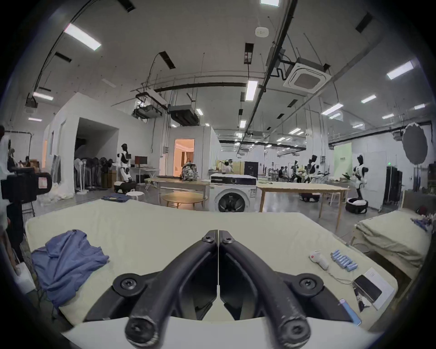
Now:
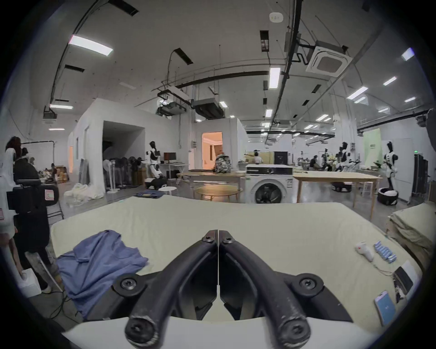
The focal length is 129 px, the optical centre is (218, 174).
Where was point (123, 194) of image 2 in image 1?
[92, 195]
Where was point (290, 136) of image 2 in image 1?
[262, 147]
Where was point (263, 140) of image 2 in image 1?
[236, 150]
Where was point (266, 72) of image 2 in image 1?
[244, 84]
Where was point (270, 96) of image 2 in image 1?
[246, 108]
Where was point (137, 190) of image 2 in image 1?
[106, 193]
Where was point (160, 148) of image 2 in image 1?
[131, 151]
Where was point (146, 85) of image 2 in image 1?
[126, 84]
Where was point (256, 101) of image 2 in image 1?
[232, 111]
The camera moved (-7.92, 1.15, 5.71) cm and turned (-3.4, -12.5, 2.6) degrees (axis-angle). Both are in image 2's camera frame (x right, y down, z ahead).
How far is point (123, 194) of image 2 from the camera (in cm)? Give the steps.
In image 1: (92, 195)
Lens distortion: too large to triangulate
Depth by eye ≈ 325.0 cm
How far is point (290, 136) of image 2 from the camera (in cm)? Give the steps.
In image 1: (262, 147)
Lens distortion: too large to triangulate
Depth by eye ≈ 779.6 cm
